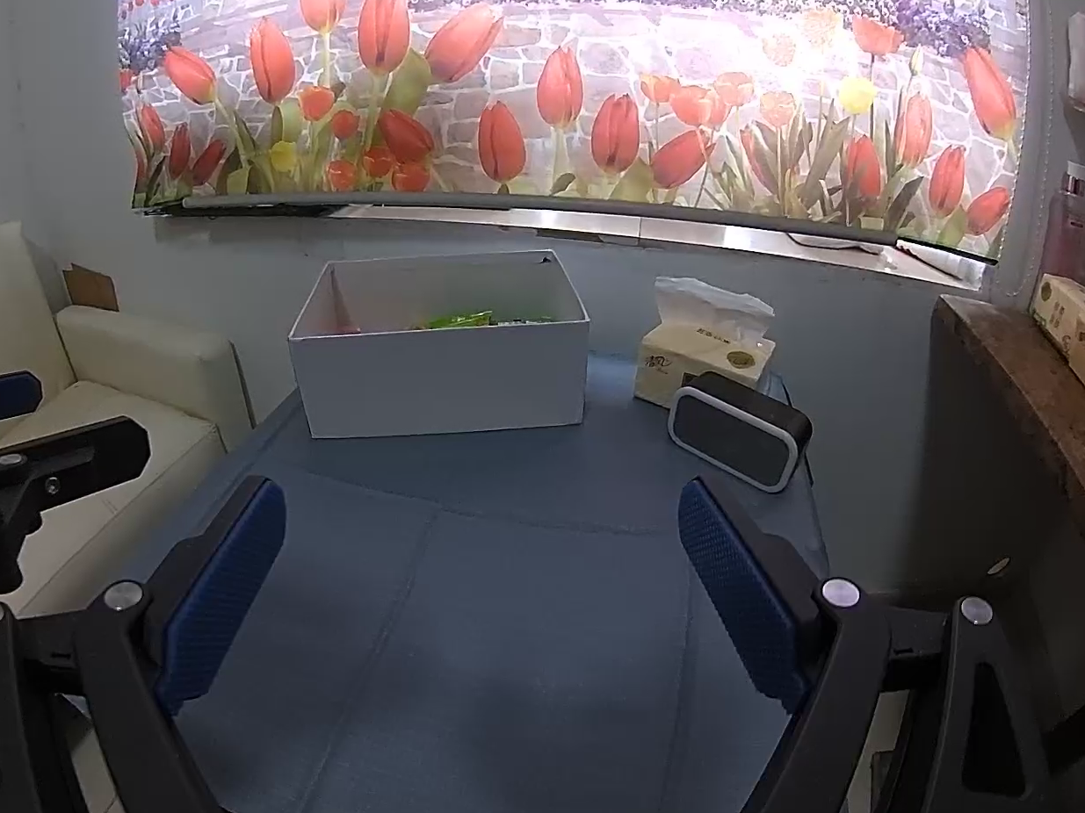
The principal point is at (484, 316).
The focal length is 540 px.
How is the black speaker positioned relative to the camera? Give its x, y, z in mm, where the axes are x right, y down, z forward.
239, 89, 449
